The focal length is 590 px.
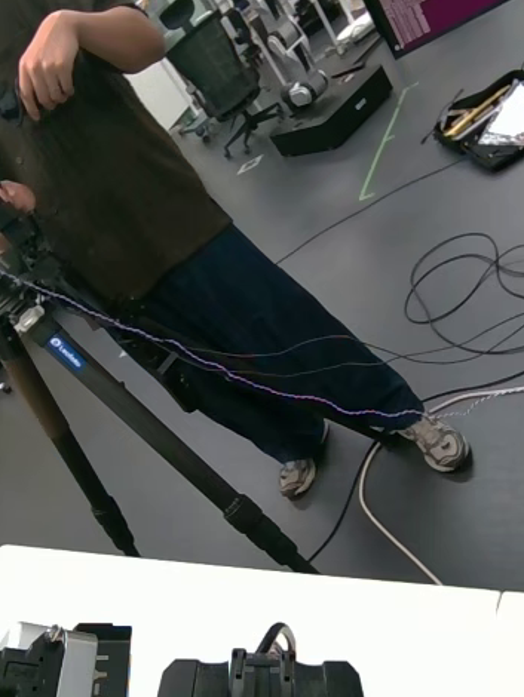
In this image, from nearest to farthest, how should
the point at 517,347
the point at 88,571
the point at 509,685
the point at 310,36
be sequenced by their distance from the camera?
the point at 509,685 → the point at 88,571 → the point at 517,347 → the point at 310,36

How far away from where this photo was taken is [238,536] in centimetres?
175.1

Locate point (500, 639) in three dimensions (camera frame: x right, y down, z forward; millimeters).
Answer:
(175, 213, 406)

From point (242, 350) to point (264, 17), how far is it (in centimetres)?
327.9

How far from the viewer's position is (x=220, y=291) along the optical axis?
4.249 feet

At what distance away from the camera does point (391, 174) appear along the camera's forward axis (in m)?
2.840

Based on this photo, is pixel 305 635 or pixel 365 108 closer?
pixel 305 635

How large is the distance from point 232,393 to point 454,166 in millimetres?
1629

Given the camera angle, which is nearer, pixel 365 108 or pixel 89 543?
pixel 89 543

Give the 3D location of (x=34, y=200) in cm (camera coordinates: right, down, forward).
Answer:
(-43.7, -28.2, 114.8)

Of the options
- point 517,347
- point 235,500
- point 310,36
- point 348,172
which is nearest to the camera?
point 235,500

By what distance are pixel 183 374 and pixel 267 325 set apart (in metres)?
0.442

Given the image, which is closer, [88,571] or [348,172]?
[88,571]

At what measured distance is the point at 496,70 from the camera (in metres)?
2.917

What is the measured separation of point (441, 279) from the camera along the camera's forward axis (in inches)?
79.95

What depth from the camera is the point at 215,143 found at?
4879 millimetres

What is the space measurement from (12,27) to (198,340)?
677mm

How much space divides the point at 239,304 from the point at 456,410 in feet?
2.287

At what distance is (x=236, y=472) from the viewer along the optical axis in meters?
1.988

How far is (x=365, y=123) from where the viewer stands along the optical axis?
3499 millimetres

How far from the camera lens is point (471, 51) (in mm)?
3283

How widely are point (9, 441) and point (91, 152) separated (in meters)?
2.751

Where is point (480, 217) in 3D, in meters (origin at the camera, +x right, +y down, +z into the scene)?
(0.794, -0.475, 2.153)
